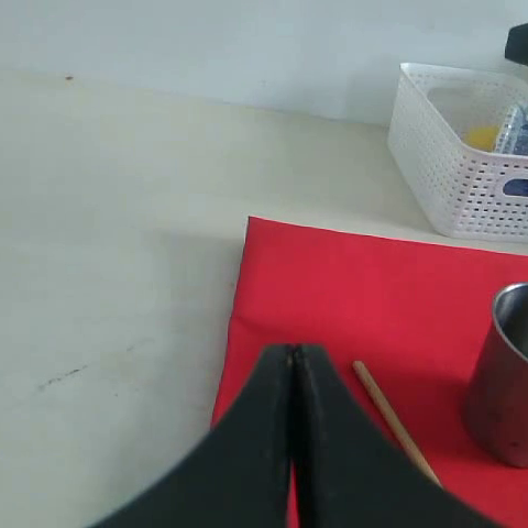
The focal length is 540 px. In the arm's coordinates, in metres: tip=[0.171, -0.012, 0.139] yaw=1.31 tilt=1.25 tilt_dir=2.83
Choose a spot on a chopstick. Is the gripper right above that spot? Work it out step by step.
Chopstick: at (393, 418)
Going straight down, the gripper lands: below the image
Offset right in the image ≈ 0.082 m
Offset up in the image ≈ 0.105 m
Image right, in the arm's axes = (cos(yaw), sin(yaw)) = (cos(1.31), sin(1.31)) = (0.258, 0.966)
Image up, in the arm's axes = (-sin(yaw), cos(yaw)) = (-0.966, 0.258)
Move = offset right × image right + offset up × image up = 0.082 × (0.258, 0.966) + 0.105 × (-0.966, 0.258) = (-0.080, 0.106) m
New position = tip + move = (0.171, -0.012) + (-0.080, 0.106) = (0.091, 0.094) m
Distance to move = √((-0.080)² + 0.106²) = 0.133 m
Lined up (within 0.02 m)? 0.133 ≥ 0.02, so no
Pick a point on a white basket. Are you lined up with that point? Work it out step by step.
White basket: at (497, 165)
Going straight down, the gripper lands: below the image
Offset right in the image ≈ 0.183 m
Offset up in the image ≈ 0.307 m
Image right, in the arm's axes = (cos(yaw), sin(yaw)) = (cos(1.31), sin(1.31)) = (0.258, 0.966)
Image up, in the arm's axes = (-sin(yaw), cos(yaw)) = (-0.966, 0.258)
Move = offset right × image right + offset up × image up = 0.183 × (0.258, 0.966) + 0.307 × (-0.966, 0.258) = (-0.249, 0.256) m
New position = tip + move = (0.171, -0.012) + (-0.249, 0.256) = (-0.078, 0.244) m
Distance to move = √((-0.249)² + 0.256²) = 0.357 m
Lined up (within 0.02 m)? 0.357 ≥ 0.02, so no
